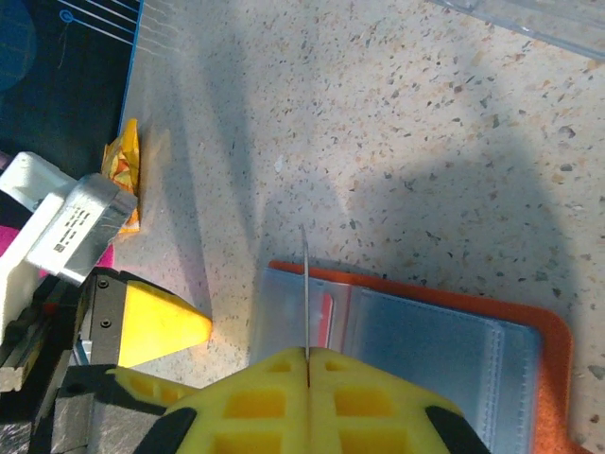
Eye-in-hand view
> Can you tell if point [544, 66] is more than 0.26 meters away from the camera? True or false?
False.
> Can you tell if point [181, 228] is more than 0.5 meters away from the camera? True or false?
False.
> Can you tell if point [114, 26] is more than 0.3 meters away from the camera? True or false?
True.
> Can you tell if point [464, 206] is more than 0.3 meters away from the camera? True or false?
False.
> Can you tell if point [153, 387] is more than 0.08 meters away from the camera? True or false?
True.
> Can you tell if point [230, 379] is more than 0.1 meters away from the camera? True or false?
False.
